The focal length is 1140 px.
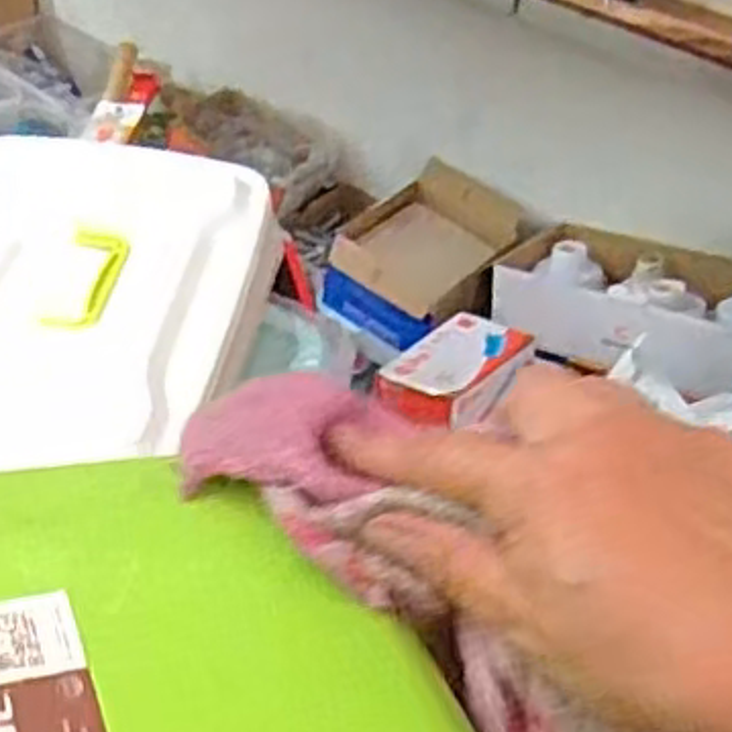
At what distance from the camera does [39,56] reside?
70.60 inches

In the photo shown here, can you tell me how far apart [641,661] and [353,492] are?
0.105 m

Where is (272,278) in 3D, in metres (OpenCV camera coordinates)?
(-0.079, -0.072, 0.957)

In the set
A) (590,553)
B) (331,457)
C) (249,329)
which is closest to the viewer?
(590,553)

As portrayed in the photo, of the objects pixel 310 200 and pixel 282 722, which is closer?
pixel 282 722

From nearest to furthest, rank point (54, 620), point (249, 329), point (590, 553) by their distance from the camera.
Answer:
point (590, 553) → point (54, 620) → point (249, 329)

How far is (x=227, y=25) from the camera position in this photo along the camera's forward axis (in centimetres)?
167.9

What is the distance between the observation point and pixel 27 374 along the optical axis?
0.789 metres

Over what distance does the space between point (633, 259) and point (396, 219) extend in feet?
0.907

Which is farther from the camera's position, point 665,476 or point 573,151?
point 573,151

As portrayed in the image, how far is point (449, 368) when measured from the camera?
1.140 m

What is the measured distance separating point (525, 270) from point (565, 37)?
0.869ft

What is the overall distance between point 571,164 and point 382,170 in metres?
0.290

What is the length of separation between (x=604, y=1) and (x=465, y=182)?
0.527 m

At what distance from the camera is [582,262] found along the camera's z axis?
4.346 ft

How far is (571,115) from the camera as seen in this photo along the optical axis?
1386 mm

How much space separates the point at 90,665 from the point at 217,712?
3.7cm

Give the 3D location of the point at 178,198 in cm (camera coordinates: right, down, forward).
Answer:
(-15.5, -13.6, 94.2)

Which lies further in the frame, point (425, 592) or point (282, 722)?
point (425, 592)

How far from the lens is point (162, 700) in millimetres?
297

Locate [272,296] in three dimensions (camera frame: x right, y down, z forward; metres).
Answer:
(-0.079, -0.056, 0.948)

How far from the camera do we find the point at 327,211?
5.198 ft

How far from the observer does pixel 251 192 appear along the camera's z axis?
3.172 ft
